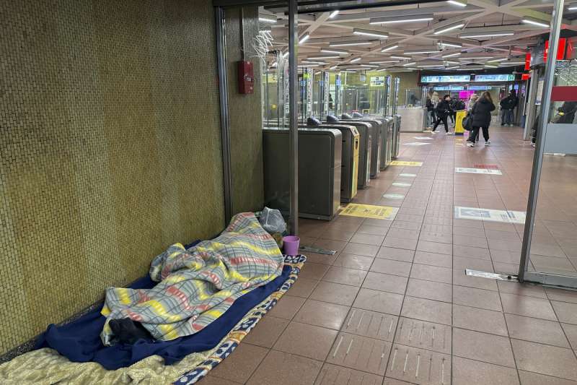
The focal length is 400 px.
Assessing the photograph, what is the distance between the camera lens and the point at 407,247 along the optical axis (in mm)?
3582

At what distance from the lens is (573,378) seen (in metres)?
1.89

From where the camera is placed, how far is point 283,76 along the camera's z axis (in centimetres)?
462

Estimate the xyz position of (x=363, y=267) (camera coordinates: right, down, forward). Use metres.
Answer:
(0.59, 0.59, 3.15)

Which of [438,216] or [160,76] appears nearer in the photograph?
[160,76]

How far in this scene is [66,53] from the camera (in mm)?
2141

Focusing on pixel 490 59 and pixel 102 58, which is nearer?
pixel 102 58

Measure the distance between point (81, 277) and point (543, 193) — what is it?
557 cm

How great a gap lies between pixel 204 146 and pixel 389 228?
6.68 feet

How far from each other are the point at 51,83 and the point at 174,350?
4.98 feet

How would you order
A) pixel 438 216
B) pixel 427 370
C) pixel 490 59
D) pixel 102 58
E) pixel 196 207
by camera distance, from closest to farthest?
pixel 427 370, pixel 102 58, pixel 196 207, pixel 438 216, pixel 490 59

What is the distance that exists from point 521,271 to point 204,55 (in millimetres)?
2963

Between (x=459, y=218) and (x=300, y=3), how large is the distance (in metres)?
2.81

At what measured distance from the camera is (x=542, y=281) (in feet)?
9.36

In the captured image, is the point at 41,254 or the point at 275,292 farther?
the point at 275,292

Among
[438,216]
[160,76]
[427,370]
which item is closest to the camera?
[427,370]

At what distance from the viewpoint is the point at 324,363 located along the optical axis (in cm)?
200

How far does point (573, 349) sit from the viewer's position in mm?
2115

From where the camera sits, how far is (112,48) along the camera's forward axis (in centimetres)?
242

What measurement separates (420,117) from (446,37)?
3.78 meters

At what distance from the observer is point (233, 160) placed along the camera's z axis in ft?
12.5

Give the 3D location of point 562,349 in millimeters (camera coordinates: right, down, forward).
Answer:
(1458, 832, 2119)

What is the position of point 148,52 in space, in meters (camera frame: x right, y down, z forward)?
(-0.95, -0.96, 2.72)
